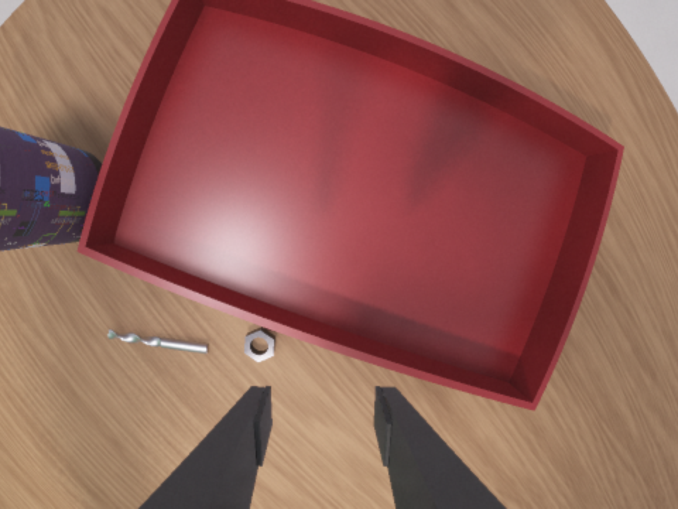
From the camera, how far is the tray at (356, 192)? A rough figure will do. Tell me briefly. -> Roughly 268 millimetres.
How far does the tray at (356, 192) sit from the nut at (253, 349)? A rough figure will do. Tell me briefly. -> Around 124 millimetres.
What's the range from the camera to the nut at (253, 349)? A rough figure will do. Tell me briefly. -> It's roughly 270 millimetres from the lens.
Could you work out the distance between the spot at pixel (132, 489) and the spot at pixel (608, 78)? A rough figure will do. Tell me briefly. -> The distance is about 523 millimetres.
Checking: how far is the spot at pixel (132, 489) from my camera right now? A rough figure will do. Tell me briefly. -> Looks like 279 millimetres.
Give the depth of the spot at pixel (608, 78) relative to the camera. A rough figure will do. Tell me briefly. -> It's 275 millimetres away.
